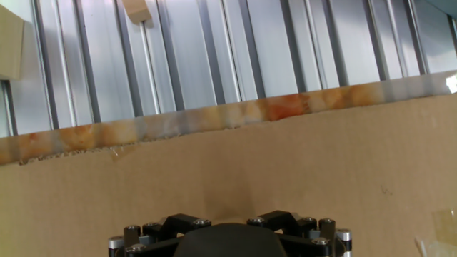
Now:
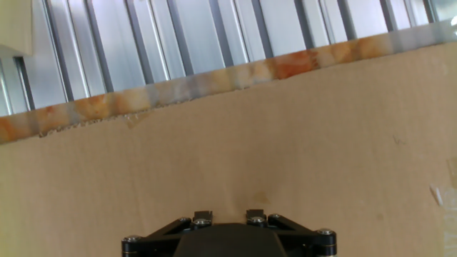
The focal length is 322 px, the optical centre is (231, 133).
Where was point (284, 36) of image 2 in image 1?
[277, 78]
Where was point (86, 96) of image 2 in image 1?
[72, 124]
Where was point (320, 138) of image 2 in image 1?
[307, 182]
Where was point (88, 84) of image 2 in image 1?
[75, 111]
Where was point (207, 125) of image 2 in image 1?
[194, 162]
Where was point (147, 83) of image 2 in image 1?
[136, 114]
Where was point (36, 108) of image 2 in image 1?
[19, 134]
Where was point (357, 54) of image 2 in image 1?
[348, 101]
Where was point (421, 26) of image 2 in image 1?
[413, 77]
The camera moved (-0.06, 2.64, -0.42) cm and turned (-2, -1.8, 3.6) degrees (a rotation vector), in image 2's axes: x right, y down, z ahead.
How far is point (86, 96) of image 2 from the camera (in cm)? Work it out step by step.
In image 1: (72, 124)
Lens distortion: small
With the camera's turn undone = (72, 124) rotated by (2, 1.8, -3.6) degrees = (84, 123)
Parallax in y = 123 - 96 = 27 px
Pixels from centre = 123 - 133 = -10 px
Depth = (focal length * move down - pixels from centre * move ahead) / parallax = (322 * 2.64 - (-10) * (-0.42)) / 27 = (850.08 - 4.2) / 27 = 845.88 / 27 = 31.3 cm
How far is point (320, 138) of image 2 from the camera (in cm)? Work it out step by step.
In image 1: (307, 182)
Lens distortion: small
With the camera's turn undone = (307, 182) rotated by (2, 1.8, -3.6) degrees = (320, 166)
Parallax in y = 166 - 138 = 28 px
Pixels from centre = 166 - 133 = 33 px
Depth = (focal length * move down - pixels from centre * move ahead) / parallax = (322 * 2.64 - 33 * (-0.42)) / 28 = (850.08 - (-13.86)) / 28 = 863.94 / 28 = 30.9 cm
